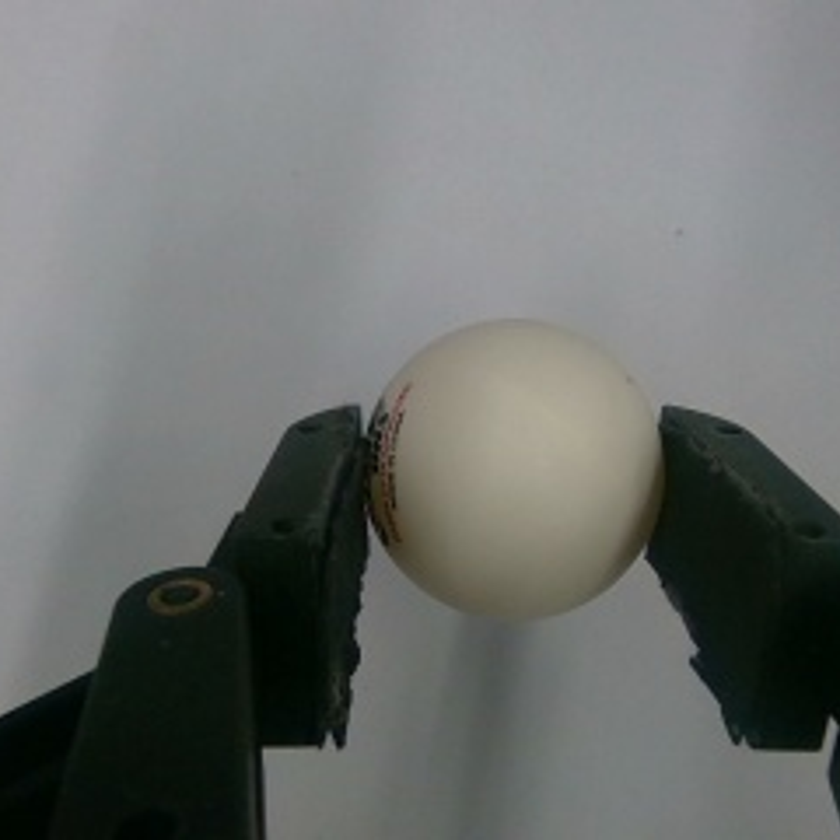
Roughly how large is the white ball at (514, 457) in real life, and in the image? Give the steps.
Actual size ≈ 3.3 cm
Endpoints: (514, 323), (514, 617)
Size in the image = 617 - 323 = 294 px
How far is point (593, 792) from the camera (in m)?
0.144
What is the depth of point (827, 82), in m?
0.166
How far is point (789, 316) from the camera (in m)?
0.158
